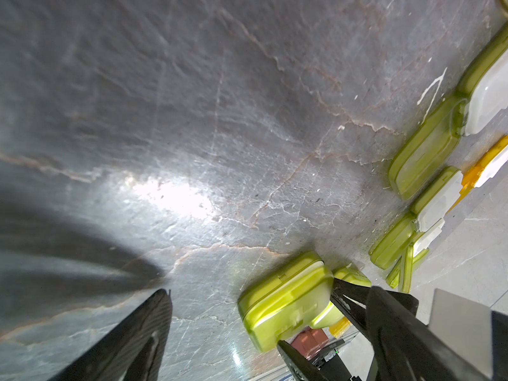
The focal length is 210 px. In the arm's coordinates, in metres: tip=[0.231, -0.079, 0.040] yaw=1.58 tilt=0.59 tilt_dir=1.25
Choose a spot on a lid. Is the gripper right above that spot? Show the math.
Lid: at (426, 150)
Where the gripper would land: (239, 252)
Offset right in the image ≈ 0.151 m
Offset up in the image ≈ 0.019 m
Image right, in the arm's axes = (cos(yaw), sin(yaw)) = (cos(1.58), sin(1.58)) = (-0.009, 1.000)
Image up, in the arm's axes = (-sin(yaw), cos(yaw)) = (-1.000, -0.009)
Move = offset right × image right + offset up × image up = 0.151 × (-0.009, 1.000) + 0.019 × (-1.000, -0.009) = (-0.020, 0.151) m
Goal = tip + move = (0.231, -0.079) + (-0.020, 0.151) = (0.211, 0.072) m
Length of the move = √((-0.020)² + 0.151²) = 0.152 m
Lined up (within 0.02 m)? 0.152 ≥ 0.02, so no
